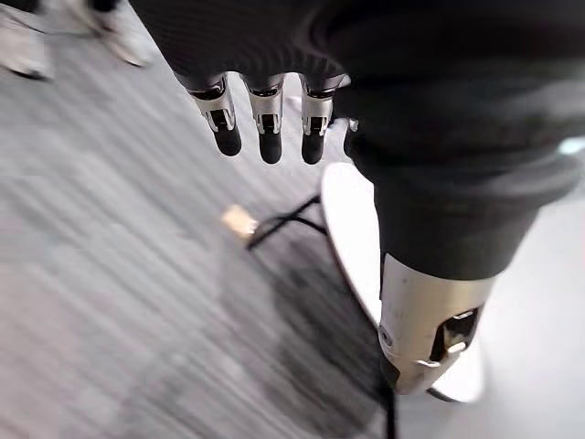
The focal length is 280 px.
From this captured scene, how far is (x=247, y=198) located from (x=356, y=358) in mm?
720

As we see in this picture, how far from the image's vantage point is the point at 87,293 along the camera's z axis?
0.55 meters

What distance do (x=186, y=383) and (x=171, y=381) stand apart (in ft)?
0.10

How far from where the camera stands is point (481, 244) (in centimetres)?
6.5

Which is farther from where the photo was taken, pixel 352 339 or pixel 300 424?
pixel 352 339

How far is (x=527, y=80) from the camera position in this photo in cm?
4.6

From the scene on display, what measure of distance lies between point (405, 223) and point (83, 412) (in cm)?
62.8

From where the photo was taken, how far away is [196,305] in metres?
0.69

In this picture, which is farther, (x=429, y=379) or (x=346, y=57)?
(x=429, y=379)

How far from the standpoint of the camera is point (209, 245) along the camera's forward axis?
0.81 m

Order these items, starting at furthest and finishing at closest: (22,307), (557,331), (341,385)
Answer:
(341,385), (557,331), (22,307)

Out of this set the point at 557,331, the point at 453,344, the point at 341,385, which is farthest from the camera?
the point at 341,385

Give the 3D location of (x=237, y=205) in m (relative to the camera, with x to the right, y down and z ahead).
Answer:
(-0.226, -0.082, 0.986)

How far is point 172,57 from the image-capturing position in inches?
3.33

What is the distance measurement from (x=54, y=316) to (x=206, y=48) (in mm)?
625

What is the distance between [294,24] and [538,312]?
940 millimetres

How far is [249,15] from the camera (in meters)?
0.06

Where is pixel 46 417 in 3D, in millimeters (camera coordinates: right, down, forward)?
(-397, 295, 423)

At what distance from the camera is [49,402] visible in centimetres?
43.4

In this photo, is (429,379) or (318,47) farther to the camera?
(429,379)

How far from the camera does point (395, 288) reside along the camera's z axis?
0.08 m

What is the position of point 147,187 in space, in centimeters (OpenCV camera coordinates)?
(-42.2, -11.4, 76.4)

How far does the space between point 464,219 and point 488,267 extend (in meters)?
0.02
